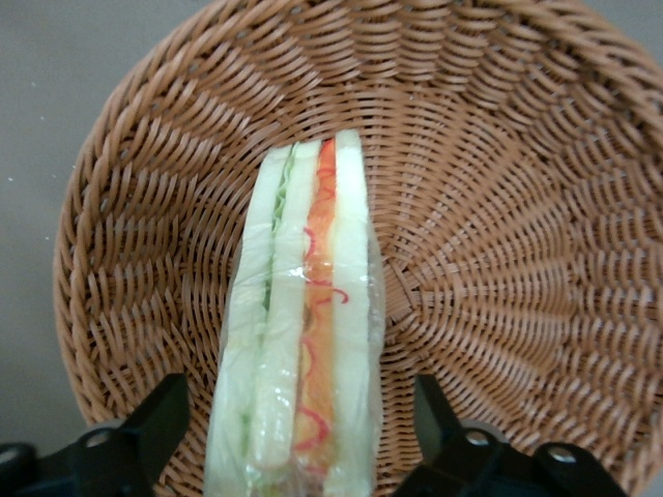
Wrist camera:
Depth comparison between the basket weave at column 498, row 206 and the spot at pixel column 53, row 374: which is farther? the spot at pixel column 53, row 374
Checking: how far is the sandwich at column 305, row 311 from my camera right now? approx. 13.4 cm
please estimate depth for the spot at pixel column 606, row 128 approx. 17.6 cm
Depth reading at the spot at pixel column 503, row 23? approx. 16.3 cm
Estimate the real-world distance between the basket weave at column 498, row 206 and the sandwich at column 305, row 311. approx. 12.6 cm
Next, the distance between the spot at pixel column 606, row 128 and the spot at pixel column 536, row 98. approx. 3.3 cm
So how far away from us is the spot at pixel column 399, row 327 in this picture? approx. 22.0 cm
